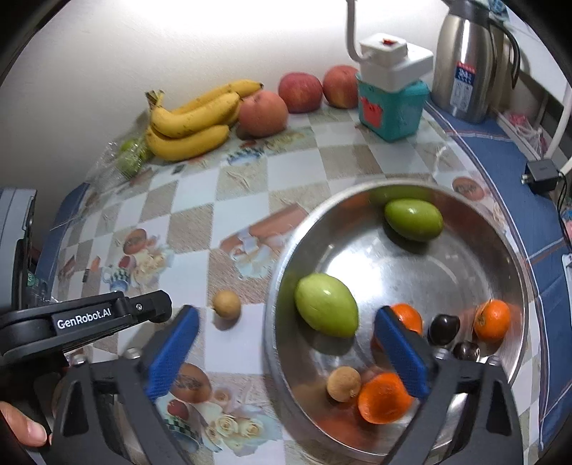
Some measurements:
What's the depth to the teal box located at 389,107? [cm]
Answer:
approx. 20.1 cm
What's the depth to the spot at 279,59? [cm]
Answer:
approx. 28.5 cm
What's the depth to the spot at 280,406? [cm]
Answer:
approx. 14.0 cm
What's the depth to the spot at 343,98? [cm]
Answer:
approx. 27.6 cm
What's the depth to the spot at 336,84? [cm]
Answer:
approx. 26.3 cm
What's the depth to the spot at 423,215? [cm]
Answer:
approx. 15.5 cm
